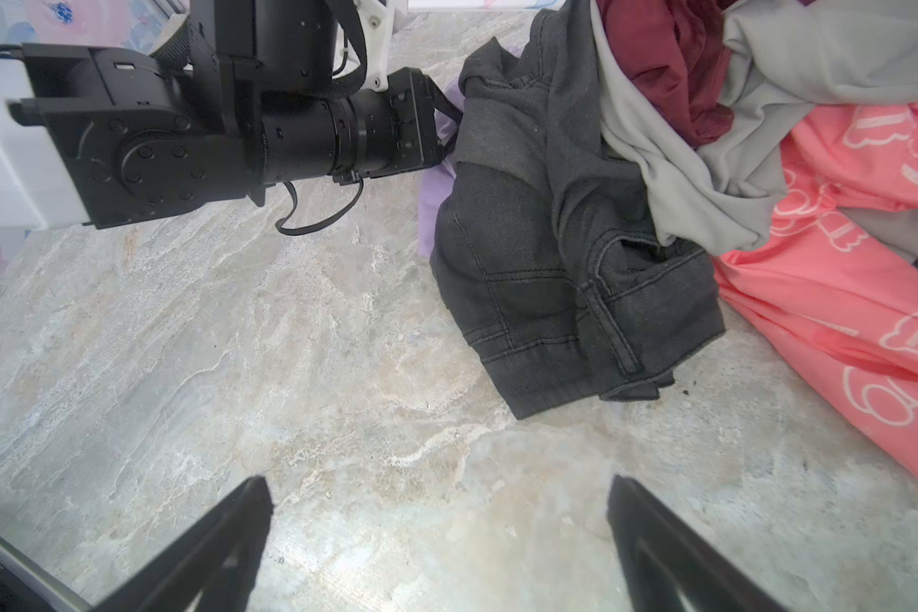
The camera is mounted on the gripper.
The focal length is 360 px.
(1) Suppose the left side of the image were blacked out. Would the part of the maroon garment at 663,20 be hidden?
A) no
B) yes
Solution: A)
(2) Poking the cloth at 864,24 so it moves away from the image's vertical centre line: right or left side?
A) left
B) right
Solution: A)
